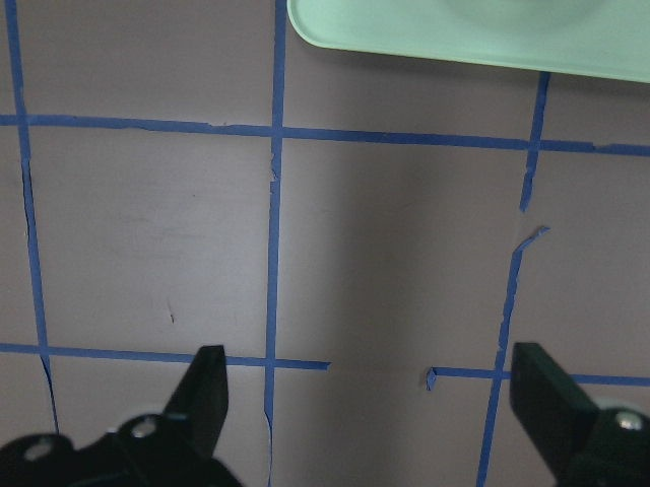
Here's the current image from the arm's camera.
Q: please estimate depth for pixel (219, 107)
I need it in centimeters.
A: 43.1 centimeters
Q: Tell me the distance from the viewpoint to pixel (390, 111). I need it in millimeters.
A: 431 millimeters
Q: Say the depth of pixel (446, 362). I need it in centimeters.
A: 49.4 centimeters
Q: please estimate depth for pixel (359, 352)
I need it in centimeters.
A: 49.2 centimeters
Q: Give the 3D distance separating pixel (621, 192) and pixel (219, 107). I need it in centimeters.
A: 38.2 centimeters
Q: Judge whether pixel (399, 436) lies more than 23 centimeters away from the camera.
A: Yes
